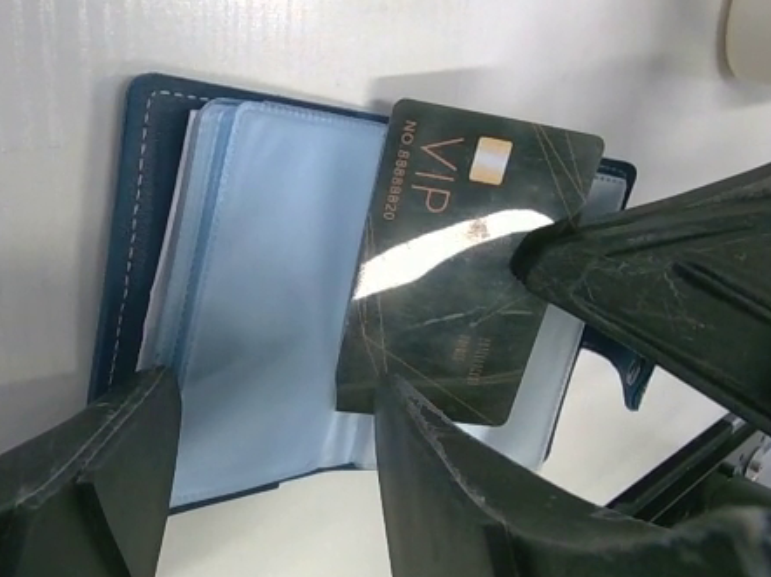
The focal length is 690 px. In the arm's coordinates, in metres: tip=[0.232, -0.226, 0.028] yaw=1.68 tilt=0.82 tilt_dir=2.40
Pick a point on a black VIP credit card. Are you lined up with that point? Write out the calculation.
Black VIP credit card: pixel (471, 274)
Spot straight below the gripper: (227, 350)
Error right in the image ≈ 0.065 m
Error up in the image ≈ 0.011 m
Image right, in the arm's axes = (cos(yaw), sin(yaw)) = (cos(1.68), sin(1.68)) = (-0.109, 0.994)
Image up, in the arm's axes = (-sin(yaw), cos(yaw)) = (-0.994, -0.109)
Move = error right × image right + error up × image up = 0.065 × (-0.109, 0.994) + 0.011 × (-0.994, -0.109) = (-0.018, 0.063) m
Goal = tip + move = (0.232, -0.226) + (-0.018, 0.063) = (0.214, -0.163) m
Distance to move = √((-0.018)² + 0.063²) = 0.066 m
Lined up (within 0.02 m)? 0.066 ≥ 0.02, so no
